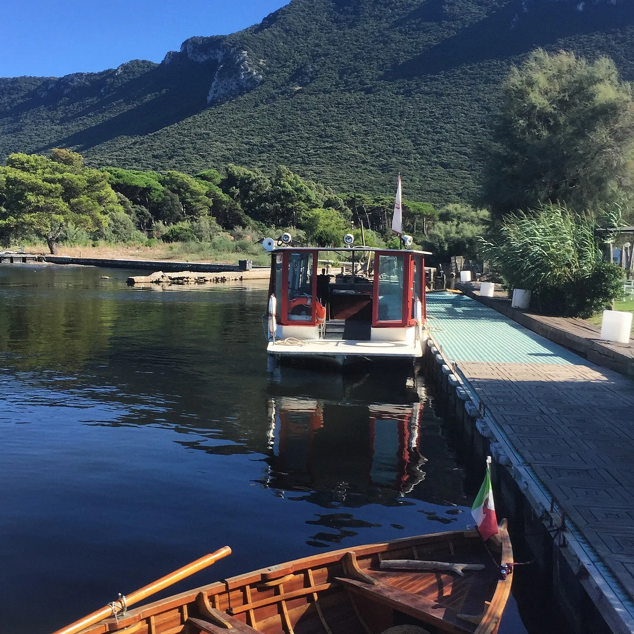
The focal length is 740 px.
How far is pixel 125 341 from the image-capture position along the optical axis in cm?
2200

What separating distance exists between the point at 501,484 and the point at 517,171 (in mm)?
24508

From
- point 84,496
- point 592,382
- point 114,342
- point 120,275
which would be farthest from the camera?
point 120,275

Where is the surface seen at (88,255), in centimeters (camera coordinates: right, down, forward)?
(-2032, -544, 6528)

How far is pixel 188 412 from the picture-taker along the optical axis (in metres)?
13.9

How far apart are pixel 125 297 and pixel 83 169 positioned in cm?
4328

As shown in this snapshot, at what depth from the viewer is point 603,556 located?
6081mm

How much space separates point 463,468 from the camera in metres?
11.1

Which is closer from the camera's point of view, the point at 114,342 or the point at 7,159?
the point at 114,342

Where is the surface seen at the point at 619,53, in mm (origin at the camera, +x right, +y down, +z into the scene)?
(32207, -28028, 80651)

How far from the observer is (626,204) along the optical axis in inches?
1262

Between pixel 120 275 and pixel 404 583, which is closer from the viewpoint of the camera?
pixel 404 583

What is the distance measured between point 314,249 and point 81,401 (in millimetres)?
5891

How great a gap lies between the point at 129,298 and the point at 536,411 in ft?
88.9

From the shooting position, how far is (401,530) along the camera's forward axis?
852cm

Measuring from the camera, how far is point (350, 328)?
17441 millimetres

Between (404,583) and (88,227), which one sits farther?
(88,227)

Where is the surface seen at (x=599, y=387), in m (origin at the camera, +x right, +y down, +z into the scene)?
(4.89, 1.23, 12.93)

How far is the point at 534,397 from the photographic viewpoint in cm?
1203

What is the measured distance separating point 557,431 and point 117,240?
2613 inches

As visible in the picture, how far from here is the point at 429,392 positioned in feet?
54.2

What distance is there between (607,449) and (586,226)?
51.2 feet

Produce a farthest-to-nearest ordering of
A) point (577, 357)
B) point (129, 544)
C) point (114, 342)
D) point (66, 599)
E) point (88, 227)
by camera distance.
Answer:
point (88, 227), point (114, 342), point (577, 357), point (129, 544), point (66, 599)
